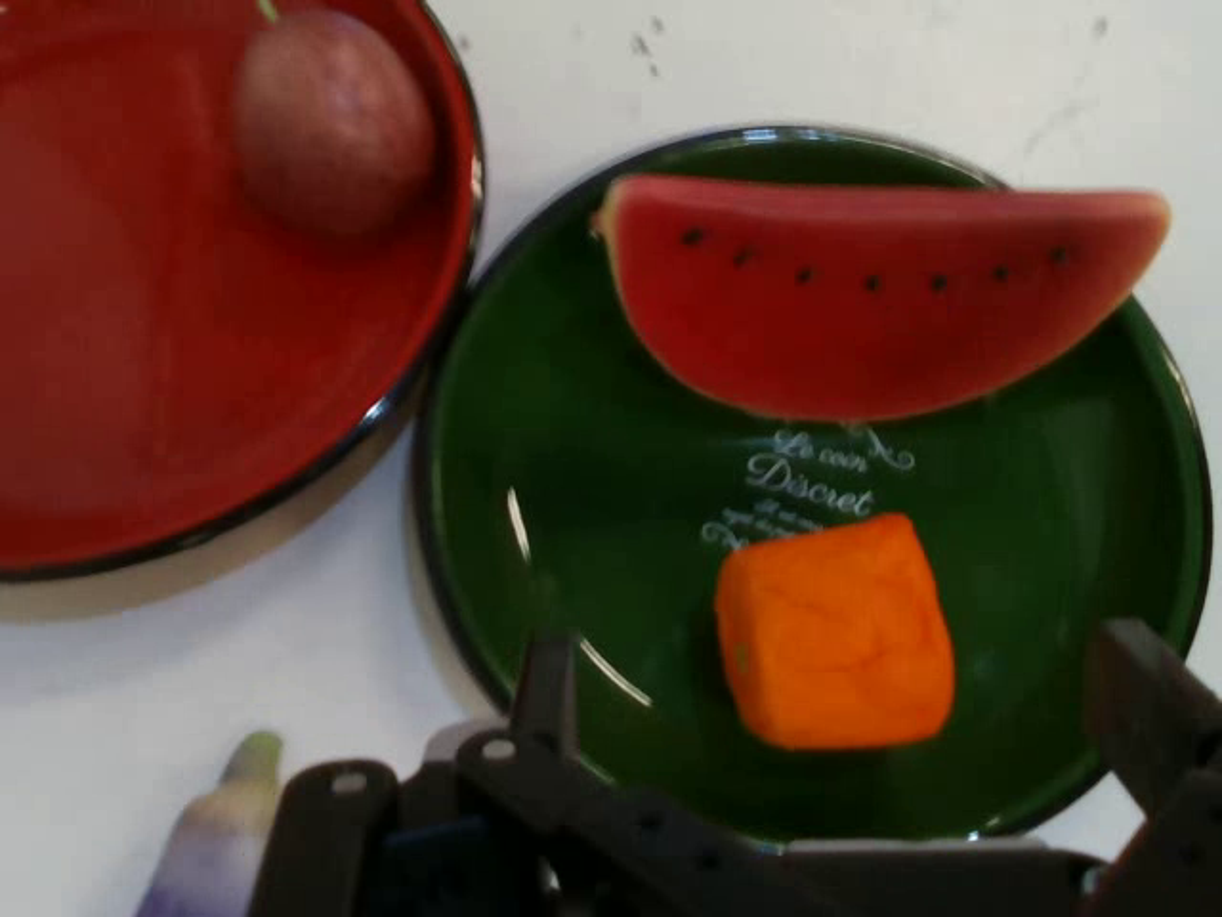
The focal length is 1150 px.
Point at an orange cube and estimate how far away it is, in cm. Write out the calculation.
Position in the image: (837, 658)
Edges: (724, 668), (941, 617)
Size in the image = sqrt((941 - 724)**2 + (668 - 617)**2) = 223 px
True size ~ 5.9 cm
Depth = focal length * true size / size in the image = 1150 * 5.9 / 223 = 30.4 cm
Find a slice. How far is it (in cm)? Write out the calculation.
Position in the image: (791, 300)
Edges: (620, 294), (1111, 310)
Size in the image = sqrt((1111 - 620)**2 + (310 - 294)**2) = 491 px
True size ~ 13.7 cm
Depth = focal length * true size / size in the image = 1150 * 13.7 / 491 = 32.1 cm
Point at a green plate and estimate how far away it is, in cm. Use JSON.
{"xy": [587, 495], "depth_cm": 34.9}
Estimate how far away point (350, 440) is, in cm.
32.0
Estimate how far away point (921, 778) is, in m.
0.313
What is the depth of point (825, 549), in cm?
29.1
